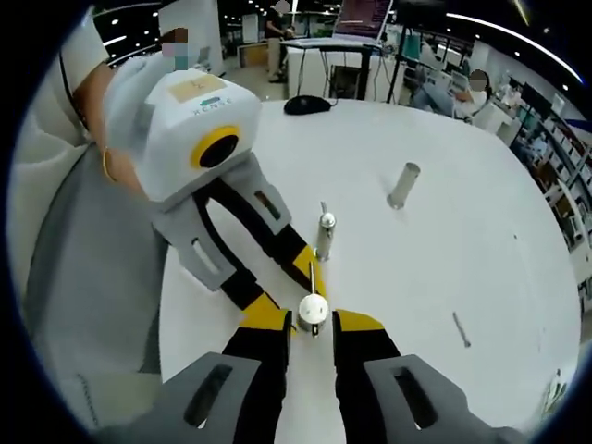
(1) Distance of the surface at x=339, y=128 from the lens?
[A] 73 millimetres [B] 358 millimetres [C] 211 millimetres [D] 125 millimetres
Solution: [B]
(2) Distance of the surface at x=358, y=190 from the lens?
[A] 752 millimetres [B] 528 millimetres [C] 260 millimetres [D] 370 millimetres
Solution: [C]
(3) Distance of the surface at x=427, y=129 from the lens?
[A] 275 millimetres [B] 398 millimetres
Solution: [B]
(4) Distance of the surface at x=296, y=203 from the lens?
[A] 245 millimetres [B] 83 millimetres [C] 142 millimetres
Solution: [A]
(5) Distance of the surface at x=313, y=156 from the lens?
[A] 164 millimetres [B] 299 millimetres
Solution: [B]
